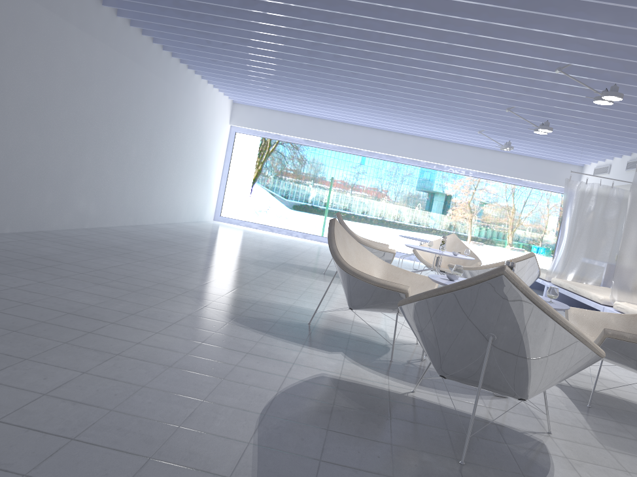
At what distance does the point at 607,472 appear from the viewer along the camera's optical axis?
2.36 meters

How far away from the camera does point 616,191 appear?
8.45 meters

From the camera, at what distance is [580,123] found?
7.45m

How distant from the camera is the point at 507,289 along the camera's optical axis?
2141mm

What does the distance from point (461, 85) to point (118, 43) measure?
405 cm

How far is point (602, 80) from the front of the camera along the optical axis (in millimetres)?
5414

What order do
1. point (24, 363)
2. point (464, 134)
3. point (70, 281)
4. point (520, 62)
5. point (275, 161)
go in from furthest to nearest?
1. point (275, 161)
2. point (464, 134)
3. point (520, 62)
4. point (70, 281)
5. point (24, 363)

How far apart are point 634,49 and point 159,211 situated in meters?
6.73

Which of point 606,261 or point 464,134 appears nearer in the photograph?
point 606,261

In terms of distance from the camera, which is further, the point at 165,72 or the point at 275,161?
the point at 275,161

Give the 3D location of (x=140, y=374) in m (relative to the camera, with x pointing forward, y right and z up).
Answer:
(2.44, -0.75, -0.57)

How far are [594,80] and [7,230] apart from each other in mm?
5827

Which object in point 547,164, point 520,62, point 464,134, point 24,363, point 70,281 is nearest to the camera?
point 24,363

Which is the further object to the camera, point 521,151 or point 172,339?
point 521,151

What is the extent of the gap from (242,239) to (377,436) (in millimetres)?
7144

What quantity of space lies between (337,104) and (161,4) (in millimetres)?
4458

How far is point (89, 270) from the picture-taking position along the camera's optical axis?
14.4 ft

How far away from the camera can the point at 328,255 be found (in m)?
9.42

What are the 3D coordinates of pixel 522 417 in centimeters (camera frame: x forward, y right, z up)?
(287, 101, -89)

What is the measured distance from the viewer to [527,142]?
9.87 m

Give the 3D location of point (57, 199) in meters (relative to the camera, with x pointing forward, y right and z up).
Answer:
(6.12, -2.76, 0.41)

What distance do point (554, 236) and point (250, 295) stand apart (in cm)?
1017

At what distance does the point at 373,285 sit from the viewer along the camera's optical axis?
11.2ft
